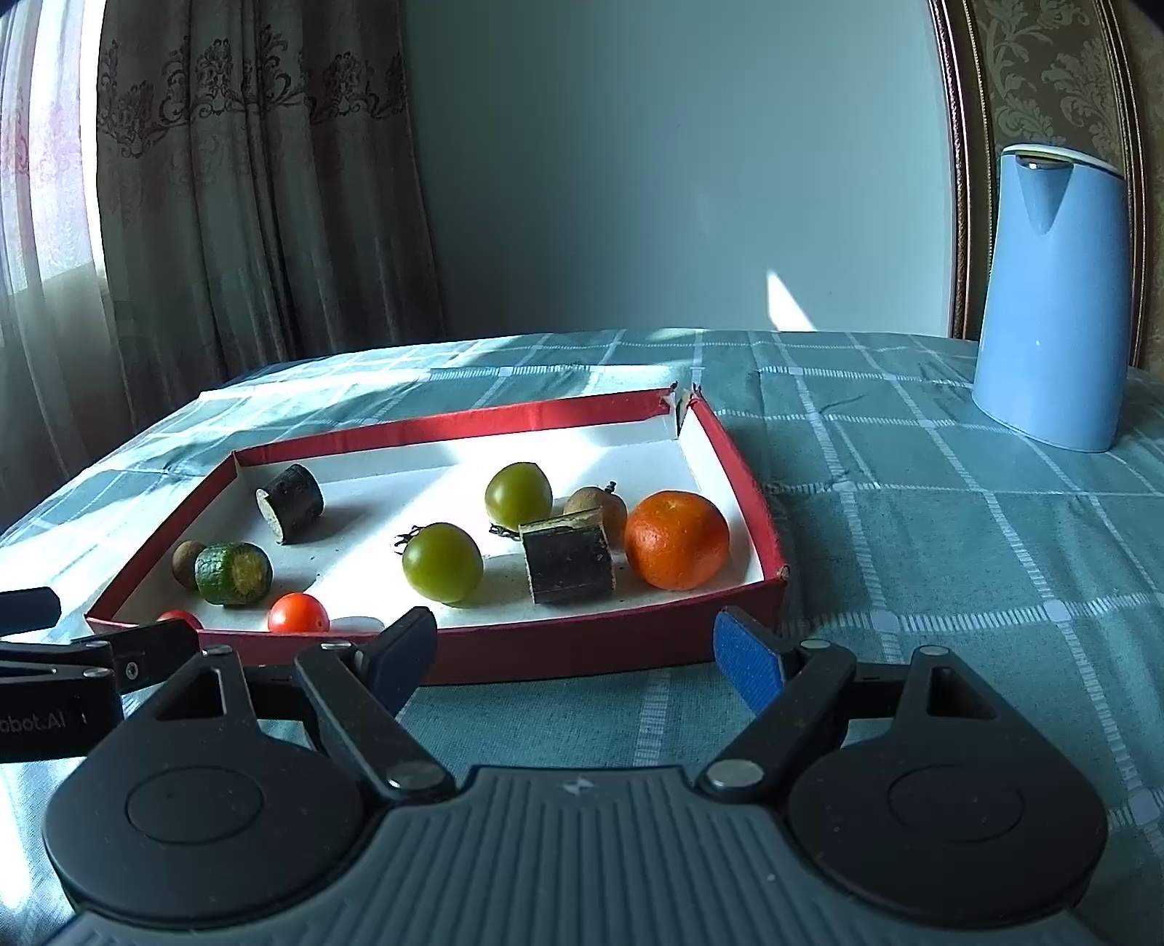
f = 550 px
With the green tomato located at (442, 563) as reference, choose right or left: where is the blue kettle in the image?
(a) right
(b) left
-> (a)
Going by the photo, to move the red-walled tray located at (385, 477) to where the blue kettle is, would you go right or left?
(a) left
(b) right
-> (b)
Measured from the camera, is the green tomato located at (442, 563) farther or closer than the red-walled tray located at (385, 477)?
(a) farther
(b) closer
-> (b)
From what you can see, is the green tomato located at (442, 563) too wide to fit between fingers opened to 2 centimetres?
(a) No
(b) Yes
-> (b)
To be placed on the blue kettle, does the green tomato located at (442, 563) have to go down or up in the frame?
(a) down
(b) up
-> (b)
